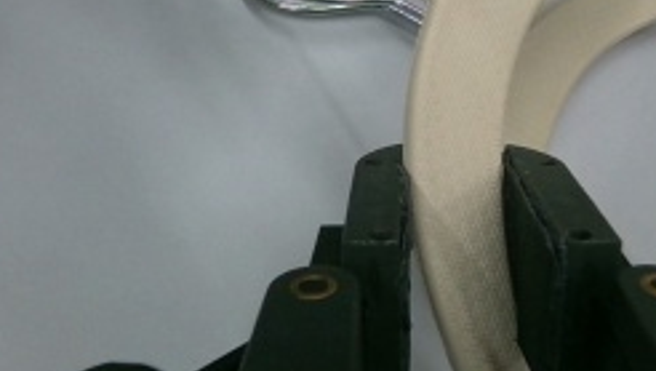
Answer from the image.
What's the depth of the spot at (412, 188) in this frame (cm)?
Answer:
The depth is 8.3 centimeters.
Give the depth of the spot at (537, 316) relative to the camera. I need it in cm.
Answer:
Close to 7.2 centimeters.
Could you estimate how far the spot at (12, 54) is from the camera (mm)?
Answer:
Looks like 146 millimeters.
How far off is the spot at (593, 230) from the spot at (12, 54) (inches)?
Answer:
I'd say 5.4 inches.
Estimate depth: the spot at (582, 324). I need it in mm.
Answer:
Somewhere near 66 millimeters.
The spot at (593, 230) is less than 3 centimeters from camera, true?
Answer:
No.
